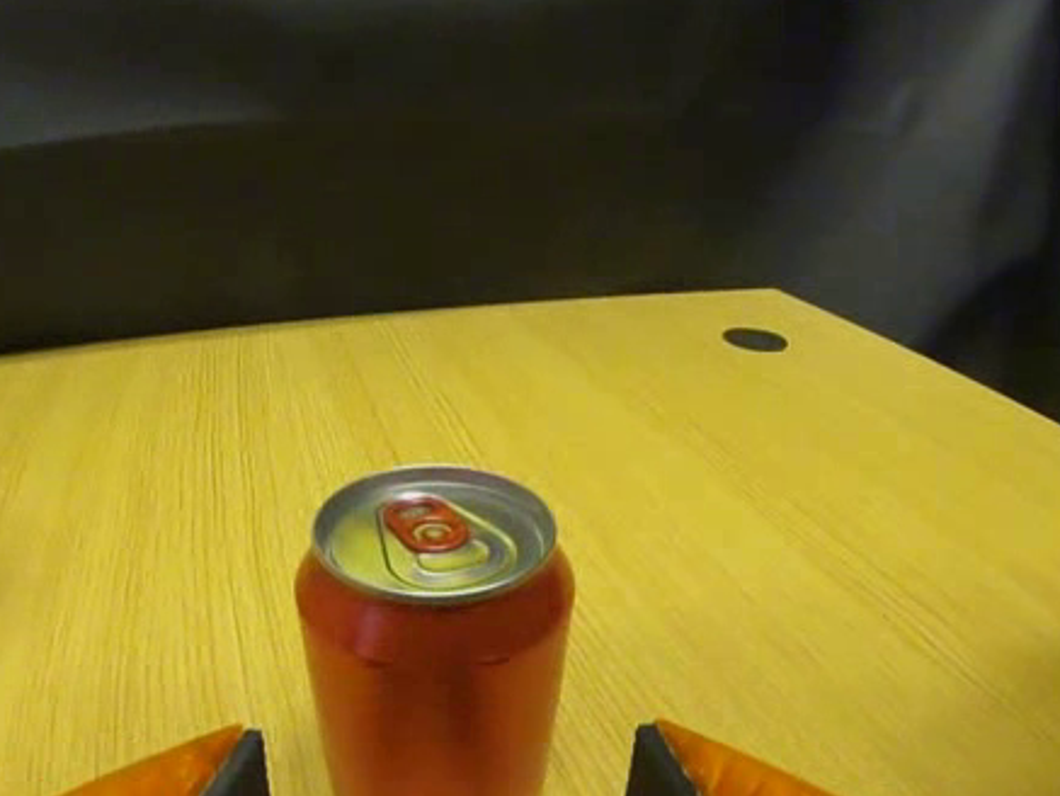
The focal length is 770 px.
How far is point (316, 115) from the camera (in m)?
0.501
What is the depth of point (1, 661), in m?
0.248
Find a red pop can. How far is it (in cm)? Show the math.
Location: (432, 573)
Edges: (309, 663), (561, 663)
Size in pixels = 561 - 309 = 252 px
Physical size ~ 5.3 cm
Depth = focal length * physical size / size in pixels = 770 * 5.3 / 252 = 16.2 cm
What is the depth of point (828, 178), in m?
0.659
